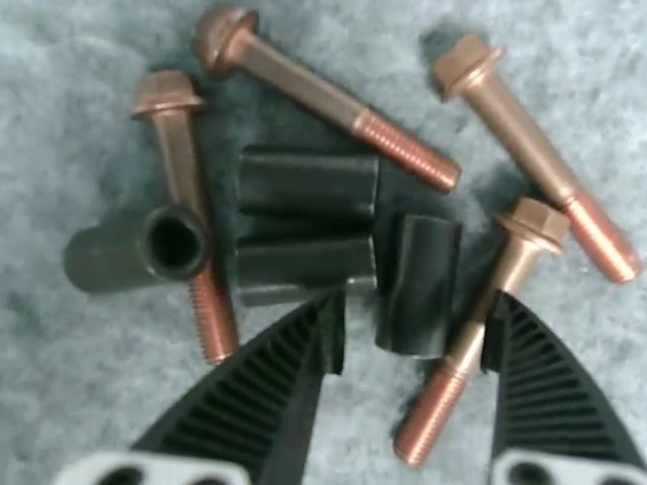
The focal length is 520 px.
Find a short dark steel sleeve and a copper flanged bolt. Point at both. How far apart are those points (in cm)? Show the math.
Short dark steel sleeve: at (414, 321), depth ≈ 12.3 cm
Copper flanged bolt: at (465, 71), depth ≈ 12.1 cm
Offset across the image ≈ 6.0 cm
Depth offset = 12.3 - 12.1 = 0.2 cm
Distance = sqrt(offset across the image^2 + depth offset^2) = sqrt(6.0^2 + 0.2^2) = 6.0 cm
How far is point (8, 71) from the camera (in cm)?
13.6
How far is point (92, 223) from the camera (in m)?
0.14
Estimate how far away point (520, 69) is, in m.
0.13
